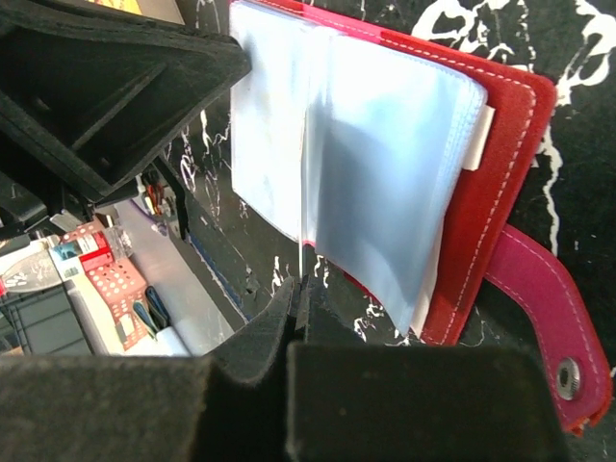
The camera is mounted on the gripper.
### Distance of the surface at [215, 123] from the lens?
Roughly 0.269 metres

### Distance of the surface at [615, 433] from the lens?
Roughly 0.116 metres

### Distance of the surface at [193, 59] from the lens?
Roughly 0.167 metres

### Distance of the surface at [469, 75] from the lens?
Roughly 0.112 metres

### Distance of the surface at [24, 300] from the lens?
Roughly 2.489 metres

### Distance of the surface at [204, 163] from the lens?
Roughly 0.310 metres

